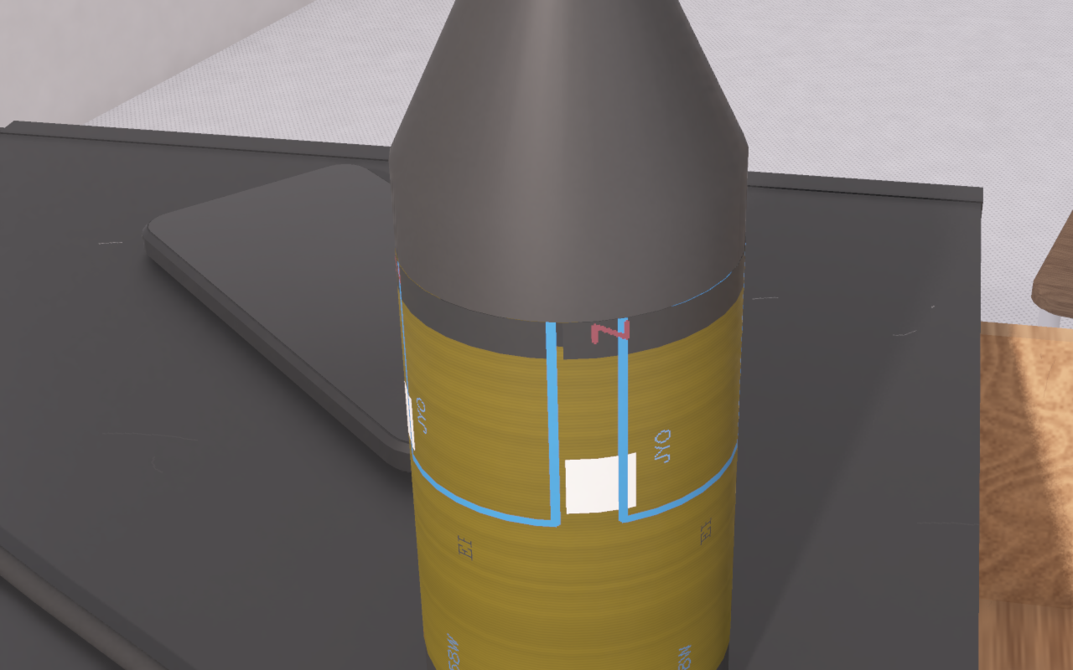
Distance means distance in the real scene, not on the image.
Question: What is the distance between point (746, 373) and point (512, 378), measured point to point? Tell me briefly.
Answer: About 17.0 centimeters.

Question: Going by depth from the camera, is point (705, 36) the nearer one relative to point (176, 225)? Reply YES or NO.
Answer: NO

Question: For my depth test, please say which of point (457, 575) and point (123, 232) is the farther object. Tell me briefly.
Answer: point (123, 232)

Question: From the viewpoint of this shot, is point (512, 378) under 20 centimeters away? Reply YES or NO.
Answer: NO

Question: How do point (842, 172) and point (746, 373) compare, which is closer to the camera? Tell me briefly.
Answer: That's point (746, 373).

Question: Please estimate how far point (842, 172) lies from point (123, 232). Tell me briefly.
Answer: That's roughly 321.0 centimeters.

